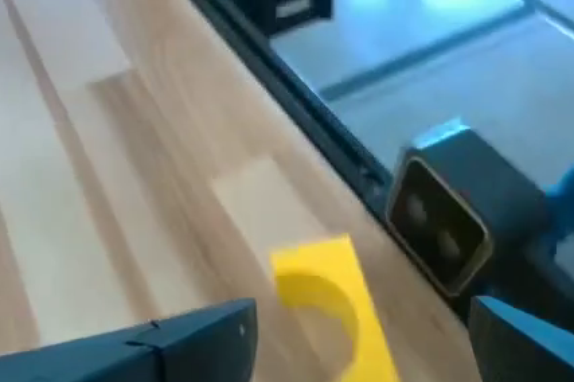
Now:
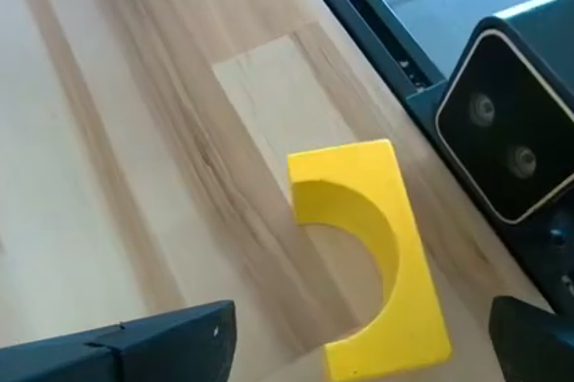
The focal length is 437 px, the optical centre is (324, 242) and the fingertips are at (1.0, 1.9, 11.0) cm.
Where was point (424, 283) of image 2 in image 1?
[380, 346]
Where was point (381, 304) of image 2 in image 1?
[349, 366]
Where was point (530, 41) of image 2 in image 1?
[439, 166]
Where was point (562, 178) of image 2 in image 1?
[478, 261]
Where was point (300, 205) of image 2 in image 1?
[282, 291]
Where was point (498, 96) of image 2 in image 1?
[426, 199]
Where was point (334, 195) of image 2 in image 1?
[309, 282]
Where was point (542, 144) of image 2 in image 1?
[459, 235]
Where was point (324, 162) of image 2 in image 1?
[299, 257]
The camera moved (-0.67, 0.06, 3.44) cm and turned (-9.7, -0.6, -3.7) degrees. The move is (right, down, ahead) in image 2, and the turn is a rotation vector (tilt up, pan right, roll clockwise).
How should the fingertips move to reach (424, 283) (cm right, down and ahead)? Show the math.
Same point in image 1: (380, 346)
Lens distortion: small
Corrected for the turn = (380, 346) rotated by (9.7, 0.6, 3.7) degrees = (379, 274)
Parallax in x = 379 − 424 = -45 px
Pixels from centre = 379 − 324 = 55 px
Depth = (focal length × move right − pixels from centre × move ahead) / parallax = (437 × (-0.67) − 55 × 3.44) / (-45) = (-292.79 − 189.2) / (-45) = -481.99 / (-45) = 10.7 cm
Right of the camera = (x − centre x) × depth / focal length = (424 − 324) × 10.7 / 437 = 2.4 cm
Down from the camera = (y − centre y) × depth / focal length = (283 − 242) × 10.7 / 437 = 1.0 cm
From the fingertips = (right, down, depth) − fingertips = (2.4, 1.0, 10.7) − (1.0, 1.9, 11.0) = (1.4, -0.9, -0.3) cm
Would closing now pinch that exact spot? yes
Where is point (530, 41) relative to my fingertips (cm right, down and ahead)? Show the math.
Same point in image 1: (439, 166)
Lens distortion: small
Corrected for the turn = (439, 166) rotated by (9.7, 0.6, 3.7) degrees = (456, 95)
Parallax in x = 456 − 530 = -74 px
Pixels from centre = 456 − 324 = 132 px
Depth = (focal length × move right − pixels from centre × move ahead) / parallax = (437 × (-0.67) − 132 × 3.44) / (-74) = (-292.79 − 454.08) / (-74) = -746.87 / (-74) = 10.1 cm
Right of the camera = (x − centre x) × depth / focal length = (530 − 324) × 10.1 / 437 = 4.8 cm
Down from the camera = (y − centre y) × depth / focal length = (41 − 242) × 10.1 / 437 = -4.6 cm
From the fingertips = (right, down, depth) − fingertips = (4.8, -4.6, 10.1) − (1.0, 1.9, 11.0) = (3.8, -6.5, -0.9) cm
Would closing now pinch that exact spot? no
